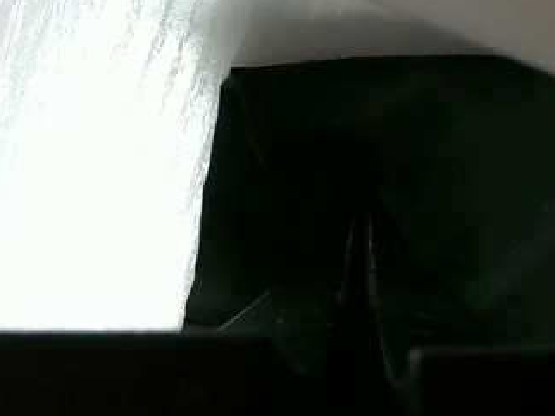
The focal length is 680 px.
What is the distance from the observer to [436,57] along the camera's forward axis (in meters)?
0.139

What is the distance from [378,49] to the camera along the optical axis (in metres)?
0.139

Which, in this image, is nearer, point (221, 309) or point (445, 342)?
point (445, 342)

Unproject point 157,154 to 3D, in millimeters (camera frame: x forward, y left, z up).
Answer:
(149, 25, 12)

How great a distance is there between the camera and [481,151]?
0.147 metres

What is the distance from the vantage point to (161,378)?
0.114 ft

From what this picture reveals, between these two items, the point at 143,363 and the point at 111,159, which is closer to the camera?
the point at 143,363

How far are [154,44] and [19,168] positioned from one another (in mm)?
40

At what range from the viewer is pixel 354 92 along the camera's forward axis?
0.462 ft

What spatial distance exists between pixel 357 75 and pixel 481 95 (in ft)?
0.093

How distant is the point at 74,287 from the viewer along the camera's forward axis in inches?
6.42

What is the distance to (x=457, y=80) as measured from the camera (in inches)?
5.55

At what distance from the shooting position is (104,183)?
5.99 inches

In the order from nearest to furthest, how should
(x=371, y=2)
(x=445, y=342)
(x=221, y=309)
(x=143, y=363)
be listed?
(x=143, y=363)
(x=445, y=342)
(x=371, y=2)
(x=221, y=309)

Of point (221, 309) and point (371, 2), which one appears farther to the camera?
point (221, 309)

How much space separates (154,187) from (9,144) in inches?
1.21

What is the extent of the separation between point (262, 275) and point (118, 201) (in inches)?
1.41

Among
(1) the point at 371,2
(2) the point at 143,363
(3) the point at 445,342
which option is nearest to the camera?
(2) the point at 143,363

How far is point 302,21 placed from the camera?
0.137 metres

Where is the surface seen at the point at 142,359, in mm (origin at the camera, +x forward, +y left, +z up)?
(36, 7, -7)

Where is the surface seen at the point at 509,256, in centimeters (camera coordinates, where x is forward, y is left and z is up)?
(15.6, -5.5, -1.2)

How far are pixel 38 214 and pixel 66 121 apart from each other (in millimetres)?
23
